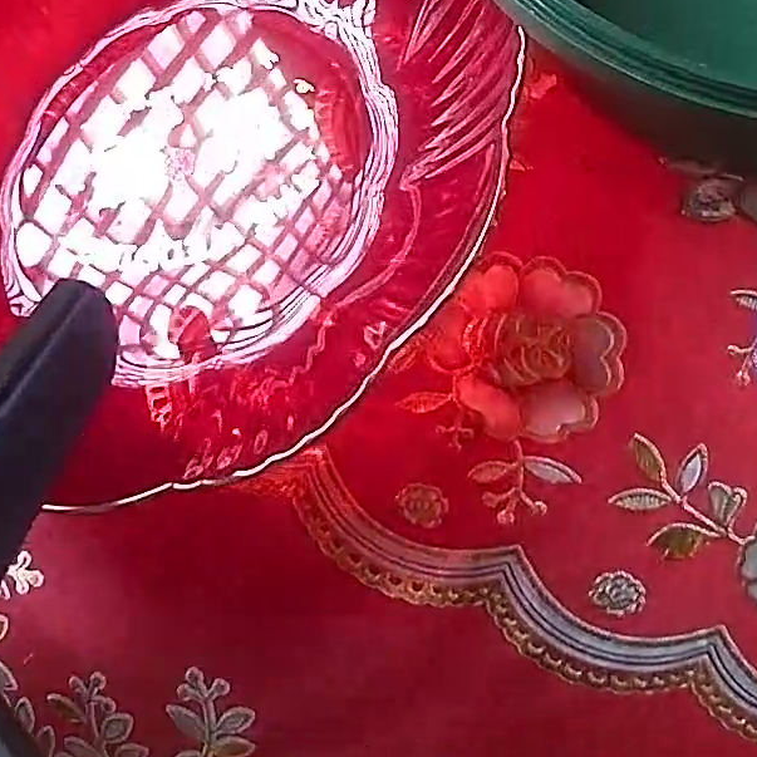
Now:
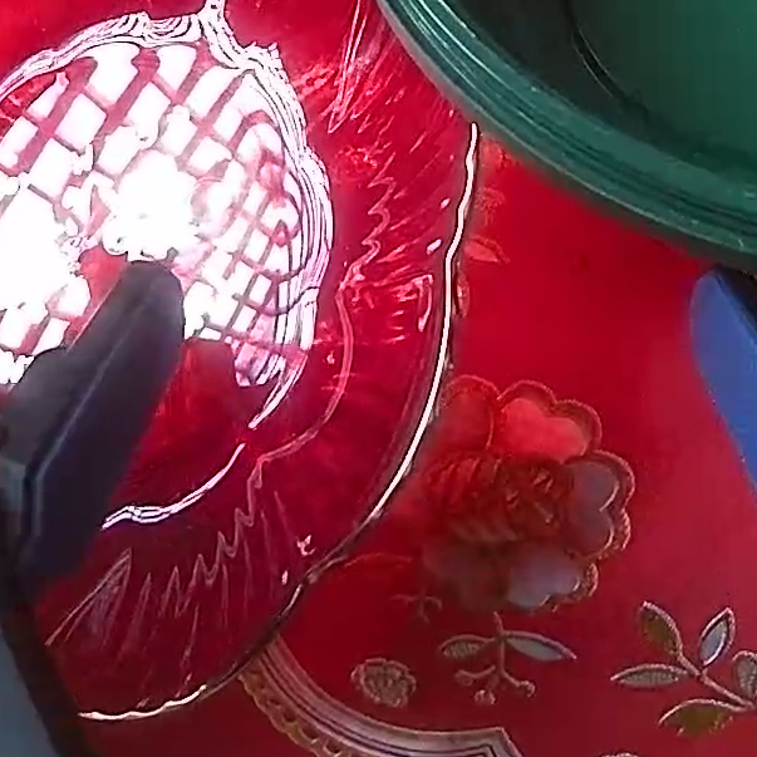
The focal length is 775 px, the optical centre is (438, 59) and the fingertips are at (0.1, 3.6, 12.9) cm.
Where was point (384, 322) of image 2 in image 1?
[434, 210]
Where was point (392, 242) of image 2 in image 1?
[442, 153]
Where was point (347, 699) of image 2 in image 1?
[388, 523]
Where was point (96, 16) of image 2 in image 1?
out of view
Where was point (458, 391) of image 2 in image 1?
[490, 263]
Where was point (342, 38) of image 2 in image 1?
[414, 3]
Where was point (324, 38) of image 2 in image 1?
[391, 3]
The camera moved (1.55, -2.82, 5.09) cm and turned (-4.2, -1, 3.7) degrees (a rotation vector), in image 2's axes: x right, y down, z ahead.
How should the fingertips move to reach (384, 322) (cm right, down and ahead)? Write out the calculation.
In image 1: (434, 210)
Lens distortion: small
With the camera's turn undone = (434, 210) rotated by (4.2, 1, -3.7) degrees = (455, 151)
Shift in y = 151 - 322 = -171 px
Pixels from centre = 151 - 59 = 92 px
Depth = (focal length * move down - pixels from centre * move ahead) / shift = (775 * (-2.82) - 92 * 5.09) / (-171) = (-2185.5 - 468.28) / (-171) = -2653.78 / (-171) = 15.5 cm
Right of the camera ≈ -1.1 cm
Down from the camera ≈ 5.5 cm
Offset = (right, down, depth) - fingertips = (-1.1, 5.5, 15.5) - (0.1, 3.6, 12.9) = (-1.2, 1.9, 2.6) cm
Between the fingers? no
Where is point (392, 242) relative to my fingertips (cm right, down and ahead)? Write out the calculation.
In image 1: (442, 153)
Lens distortion: small
With the camera's turn undone = (442, 153) rotated by (4.2, 1, -3.7) degrees = (460, 95)
Shift in y = 95 - 242 = -147 px
Pixels from centre = 95 - 59 = 36 px
Depth = (focal length * move down - pixels from centre * move ahead) / shift = (775 * (-2.82) - 36 * 5.09) / (-147) = (-2185.5 - 183.24) / (-147) = -2368.74 / (-147) = 16.1 cm
Right of the camera = (x - centre x) * depth / focal length = (392 - 438) * 16.1 / 775 = -1.0 cm
Down from the camera = (y - centre y) * depth / focal length = (242 - 59) * 16.1 / 775 = 3.8 cm
Offset = (right, down, depth) - fingertips = (-1.0, 3.8, 16.1) - (0.1, 3.6, 12.9) = (-1.1, 0.2, 3.2) cm
Between the fingers? no
